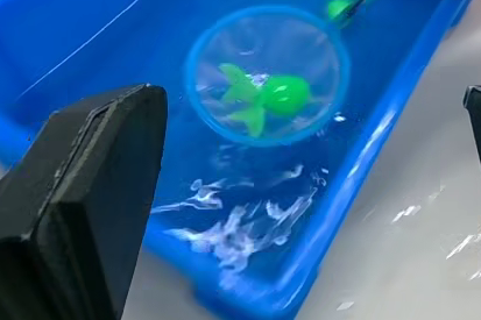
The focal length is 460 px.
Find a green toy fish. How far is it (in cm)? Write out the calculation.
Pixel: (282, 96)
Edges: (254, 137), (264, 82)
Apparent size = sqrt((264 - 254)^2 + (137 - 82)^2) = 56 px
Actual size: about 2.9 cm
Depth = focal length * actual size / apparent size = 460 * 2.9 / 56 = 23.8 cm
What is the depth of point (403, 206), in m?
0.26
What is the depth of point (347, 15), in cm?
29.5
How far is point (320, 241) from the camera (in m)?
0.17
